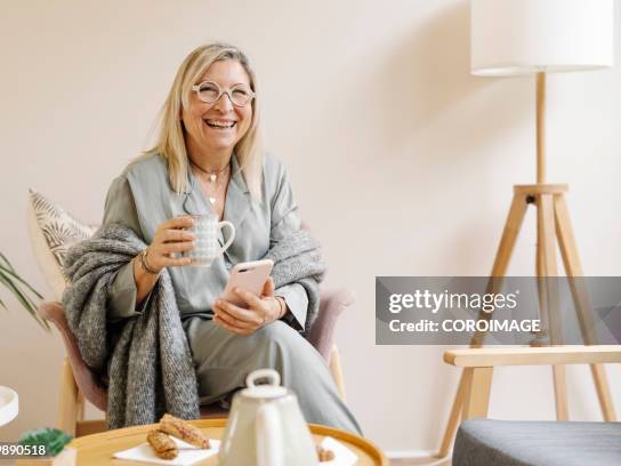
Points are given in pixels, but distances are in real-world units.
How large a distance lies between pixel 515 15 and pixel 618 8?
0.76 metres

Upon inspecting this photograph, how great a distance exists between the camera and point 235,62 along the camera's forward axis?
2473 millimetres

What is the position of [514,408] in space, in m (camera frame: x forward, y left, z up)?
(3.47, -0.75, -0.65)

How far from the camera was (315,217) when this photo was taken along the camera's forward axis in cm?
327

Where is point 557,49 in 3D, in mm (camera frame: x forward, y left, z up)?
(2863, -753, 558)

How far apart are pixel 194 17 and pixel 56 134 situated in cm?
60

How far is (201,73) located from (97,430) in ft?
3.23

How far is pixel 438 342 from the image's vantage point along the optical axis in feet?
11.1

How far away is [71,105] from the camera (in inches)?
122

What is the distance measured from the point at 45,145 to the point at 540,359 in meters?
1.83

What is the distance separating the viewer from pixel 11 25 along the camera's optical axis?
121 inches

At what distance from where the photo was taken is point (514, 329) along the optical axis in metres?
3.45

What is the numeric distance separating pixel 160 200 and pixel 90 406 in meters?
1.10

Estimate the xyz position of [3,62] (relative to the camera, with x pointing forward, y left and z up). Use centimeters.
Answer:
(307, 100, 56)

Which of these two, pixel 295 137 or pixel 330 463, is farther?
pixel 295 137

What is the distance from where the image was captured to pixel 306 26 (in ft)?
10.5

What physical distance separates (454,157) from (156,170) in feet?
4.23

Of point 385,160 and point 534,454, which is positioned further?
point 385,160

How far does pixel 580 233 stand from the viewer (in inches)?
136

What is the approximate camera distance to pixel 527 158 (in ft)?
11.1
